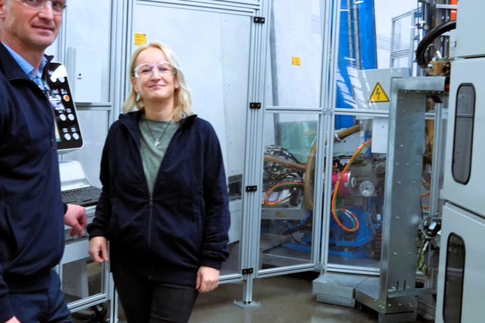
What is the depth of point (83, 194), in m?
2.74
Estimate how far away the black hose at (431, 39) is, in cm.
320.5
